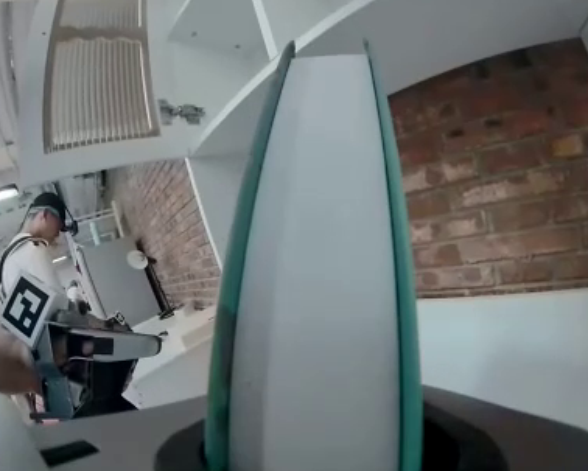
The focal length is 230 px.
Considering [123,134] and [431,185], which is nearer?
[123,134]

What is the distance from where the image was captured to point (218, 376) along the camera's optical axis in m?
0.060

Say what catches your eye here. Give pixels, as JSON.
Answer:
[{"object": "book", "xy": [313, 288]}]

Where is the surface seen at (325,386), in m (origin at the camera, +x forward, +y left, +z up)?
(0.060, -0.008, -0.044)

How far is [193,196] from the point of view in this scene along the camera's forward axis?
1131 mm

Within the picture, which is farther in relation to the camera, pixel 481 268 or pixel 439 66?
pixel 481 268

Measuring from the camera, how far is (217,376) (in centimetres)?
6.0

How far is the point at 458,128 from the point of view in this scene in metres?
0.384

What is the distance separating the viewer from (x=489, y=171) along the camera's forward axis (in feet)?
1.187

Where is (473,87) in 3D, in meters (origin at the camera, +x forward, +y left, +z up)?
(0.343, -0.330, 0.299)

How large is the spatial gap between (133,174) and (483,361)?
7.700 ft

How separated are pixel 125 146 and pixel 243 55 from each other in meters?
0.424

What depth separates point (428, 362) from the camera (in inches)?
13.20

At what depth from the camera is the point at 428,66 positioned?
306 millimetres

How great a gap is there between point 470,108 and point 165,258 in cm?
188.2

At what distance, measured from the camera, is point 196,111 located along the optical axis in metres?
0.480

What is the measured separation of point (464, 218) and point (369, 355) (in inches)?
19.17
